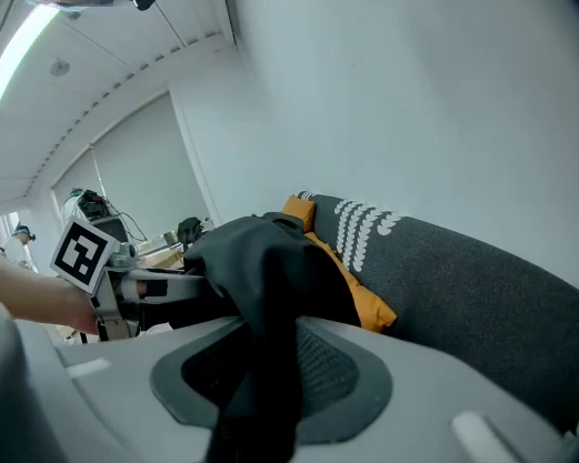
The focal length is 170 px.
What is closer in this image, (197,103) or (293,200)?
(293,200)

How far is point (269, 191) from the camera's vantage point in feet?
6.332

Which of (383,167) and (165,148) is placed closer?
(383,167)

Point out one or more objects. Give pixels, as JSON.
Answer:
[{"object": "backpack", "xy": [265, 267]}]

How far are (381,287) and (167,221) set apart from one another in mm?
2553

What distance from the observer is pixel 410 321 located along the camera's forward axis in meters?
0.256

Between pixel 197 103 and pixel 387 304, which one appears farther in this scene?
pixel 197 103

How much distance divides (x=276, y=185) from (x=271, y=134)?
586 mm

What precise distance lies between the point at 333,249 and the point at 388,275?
27.7 centimetres

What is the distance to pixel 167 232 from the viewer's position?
205.5 centimetres

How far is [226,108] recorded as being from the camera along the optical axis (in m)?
1.603

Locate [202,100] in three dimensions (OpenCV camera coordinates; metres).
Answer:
(-0.974, -1.555, 1.534)

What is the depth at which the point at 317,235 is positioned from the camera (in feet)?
2.610

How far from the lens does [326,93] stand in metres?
0.490

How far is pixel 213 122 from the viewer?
1.634 meters

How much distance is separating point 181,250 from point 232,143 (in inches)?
59.86

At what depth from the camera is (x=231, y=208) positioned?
6.386ft

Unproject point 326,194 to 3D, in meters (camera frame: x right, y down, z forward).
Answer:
(0.189, -0.188, 0.853)
